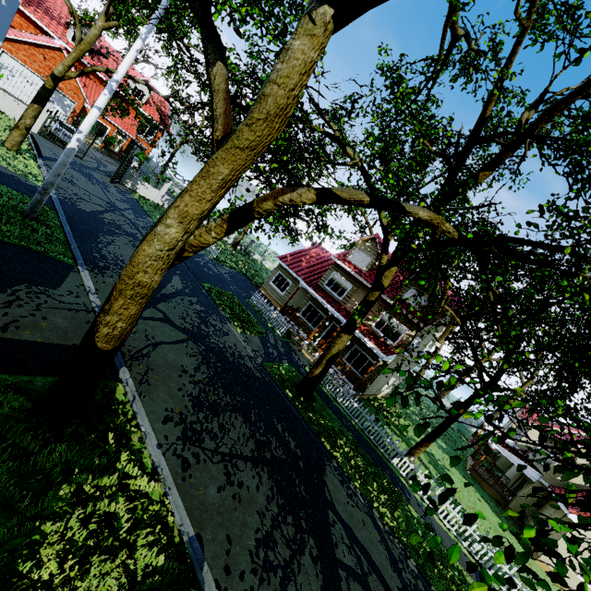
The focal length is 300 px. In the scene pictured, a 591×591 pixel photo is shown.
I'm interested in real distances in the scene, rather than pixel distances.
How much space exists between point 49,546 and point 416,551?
10.6 m

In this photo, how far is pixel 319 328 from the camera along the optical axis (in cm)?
2195

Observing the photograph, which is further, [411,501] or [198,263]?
[198,263]

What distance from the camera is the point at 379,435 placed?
580 inches

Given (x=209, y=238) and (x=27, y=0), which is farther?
(x=27, y=0)

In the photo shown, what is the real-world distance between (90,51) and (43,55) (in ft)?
50.5

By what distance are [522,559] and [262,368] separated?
11497 mm

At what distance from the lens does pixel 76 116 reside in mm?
29969

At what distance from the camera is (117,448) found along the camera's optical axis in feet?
19.0

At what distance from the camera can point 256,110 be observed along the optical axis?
396 cm

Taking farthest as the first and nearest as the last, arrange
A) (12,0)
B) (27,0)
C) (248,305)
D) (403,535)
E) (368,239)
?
(27,0), (368,239), (248,305), (403,535), (12,0)

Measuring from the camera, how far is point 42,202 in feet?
33.9

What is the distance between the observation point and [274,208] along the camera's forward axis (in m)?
4.77

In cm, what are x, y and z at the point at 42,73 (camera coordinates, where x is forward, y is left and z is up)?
(2427, 2082, 1824)

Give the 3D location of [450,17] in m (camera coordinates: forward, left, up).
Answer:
(7.07, -3.70, 6.66)

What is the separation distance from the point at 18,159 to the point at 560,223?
76.1 ft

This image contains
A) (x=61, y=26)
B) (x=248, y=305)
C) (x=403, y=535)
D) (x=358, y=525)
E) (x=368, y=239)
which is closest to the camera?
(x=358, y=525)

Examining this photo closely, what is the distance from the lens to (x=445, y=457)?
71.9ft

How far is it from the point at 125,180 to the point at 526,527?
102 ft

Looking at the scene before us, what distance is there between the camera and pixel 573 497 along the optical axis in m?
2.64

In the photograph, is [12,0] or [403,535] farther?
[403,535]

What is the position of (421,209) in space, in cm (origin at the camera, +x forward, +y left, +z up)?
(545, -232, 159)

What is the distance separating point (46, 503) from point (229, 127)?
20.0 ft
